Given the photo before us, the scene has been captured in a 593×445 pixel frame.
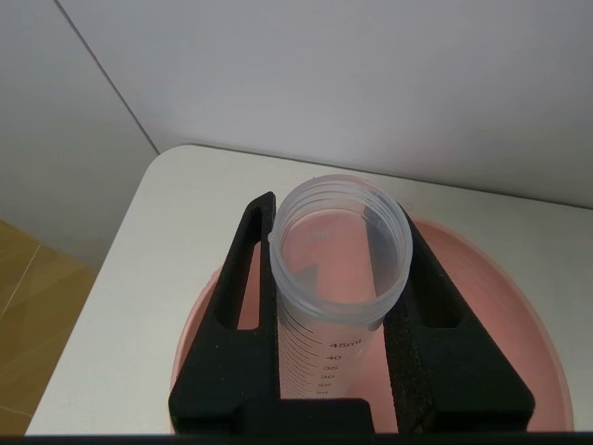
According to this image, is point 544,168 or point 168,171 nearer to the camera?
point 544,168

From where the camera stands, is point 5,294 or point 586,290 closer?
point 586,290

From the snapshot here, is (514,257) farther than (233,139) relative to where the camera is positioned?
No

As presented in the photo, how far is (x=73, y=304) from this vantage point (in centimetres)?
105.3

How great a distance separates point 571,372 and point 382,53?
7.73 inches

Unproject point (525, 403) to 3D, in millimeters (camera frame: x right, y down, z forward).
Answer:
(37, 29, 64)

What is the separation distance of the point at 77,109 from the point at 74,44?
0.251 ft

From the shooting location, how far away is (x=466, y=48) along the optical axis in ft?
0.568

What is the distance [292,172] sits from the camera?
0.286m

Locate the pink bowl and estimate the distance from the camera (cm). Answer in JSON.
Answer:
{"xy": [494, 310], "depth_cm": 17.4}

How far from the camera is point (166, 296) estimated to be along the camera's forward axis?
25.9 centimetres

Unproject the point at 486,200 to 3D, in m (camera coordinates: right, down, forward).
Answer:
(0.125, -0.014, 0.263)

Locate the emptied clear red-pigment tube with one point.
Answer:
(335, 277)

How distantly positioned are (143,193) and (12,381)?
1007 millimetres

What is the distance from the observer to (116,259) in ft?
0.897

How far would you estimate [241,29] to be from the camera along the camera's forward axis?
0.192 metres

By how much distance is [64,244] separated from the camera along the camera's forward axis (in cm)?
74.2

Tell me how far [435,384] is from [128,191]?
41.2cm

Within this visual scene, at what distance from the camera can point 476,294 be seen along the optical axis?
179 mm
